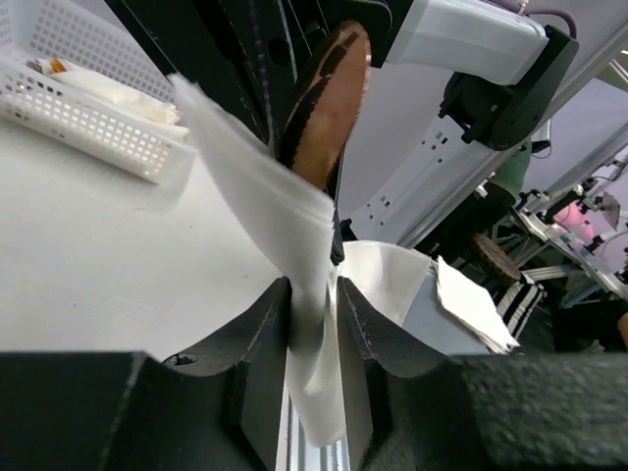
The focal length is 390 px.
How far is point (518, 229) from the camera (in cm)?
280.7
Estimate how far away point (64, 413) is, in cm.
3.0
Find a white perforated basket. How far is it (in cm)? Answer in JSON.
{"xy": [37, 28], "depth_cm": 62.3}
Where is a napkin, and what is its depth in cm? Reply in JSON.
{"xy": [463, 298], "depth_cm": 95.2}
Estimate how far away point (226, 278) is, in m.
0.542
